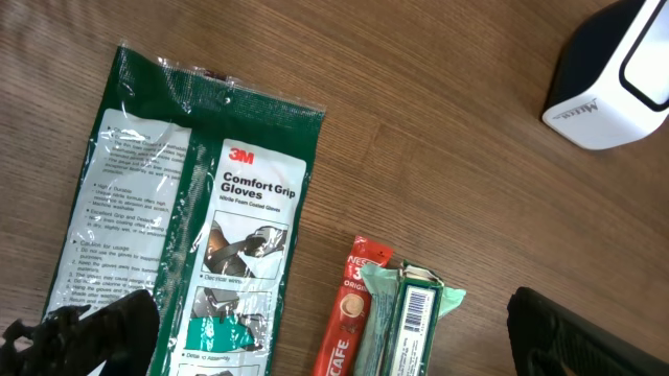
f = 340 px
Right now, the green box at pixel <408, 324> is one hundred twenty-six millimetres from the gripper tips.
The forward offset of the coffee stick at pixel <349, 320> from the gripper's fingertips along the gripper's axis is one hundred twelve millimetres.
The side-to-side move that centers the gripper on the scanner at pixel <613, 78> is two hundred thirty-five millimetres to the right.
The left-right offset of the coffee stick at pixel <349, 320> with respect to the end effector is eleven millimetres to the right.
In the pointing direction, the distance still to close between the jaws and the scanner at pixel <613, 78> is two hundred twenty-six millimetres.
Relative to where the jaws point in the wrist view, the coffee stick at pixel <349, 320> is one hundred twenty-six millimetres down.
